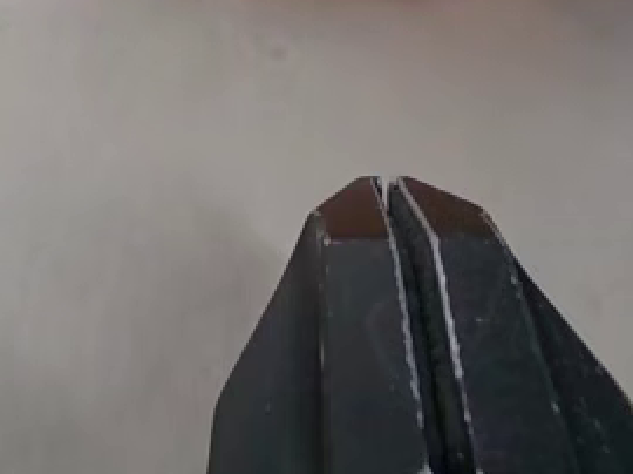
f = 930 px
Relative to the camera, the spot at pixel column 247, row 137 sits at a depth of 15 centimetres.
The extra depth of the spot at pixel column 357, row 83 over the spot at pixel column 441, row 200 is 8 centimetres.
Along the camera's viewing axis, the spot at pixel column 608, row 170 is 17 centimetres out.
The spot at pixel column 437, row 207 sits 8 centimetres from the camera.
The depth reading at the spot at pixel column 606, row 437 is 6 centimetres.
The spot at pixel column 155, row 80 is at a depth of 15 centimetres.
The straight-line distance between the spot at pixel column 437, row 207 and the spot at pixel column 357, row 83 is 8 centimetres.
